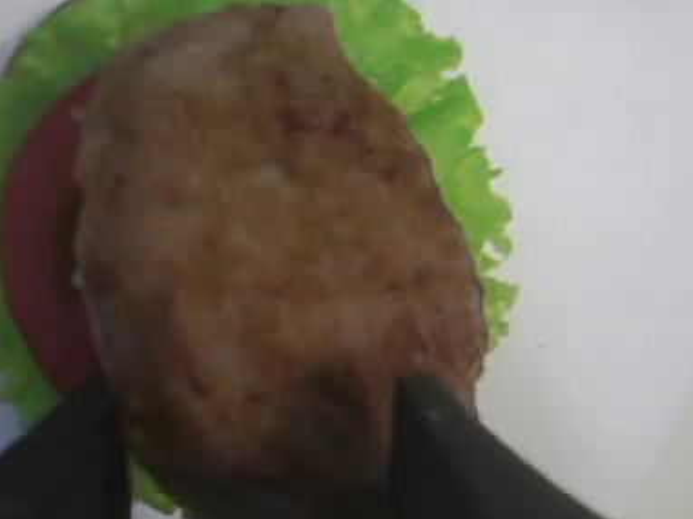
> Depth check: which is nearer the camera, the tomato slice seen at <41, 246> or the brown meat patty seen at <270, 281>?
brown meat patty
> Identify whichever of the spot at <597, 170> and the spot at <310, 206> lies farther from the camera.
spot at <597, 170>
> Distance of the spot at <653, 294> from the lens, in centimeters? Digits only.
22.5
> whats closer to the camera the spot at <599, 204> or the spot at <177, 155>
spot at <177, 155>
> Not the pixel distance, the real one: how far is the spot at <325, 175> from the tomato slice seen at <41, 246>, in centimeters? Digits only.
6.3
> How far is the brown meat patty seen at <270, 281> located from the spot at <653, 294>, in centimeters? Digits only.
13.9
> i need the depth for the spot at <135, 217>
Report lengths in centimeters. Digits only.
11.5
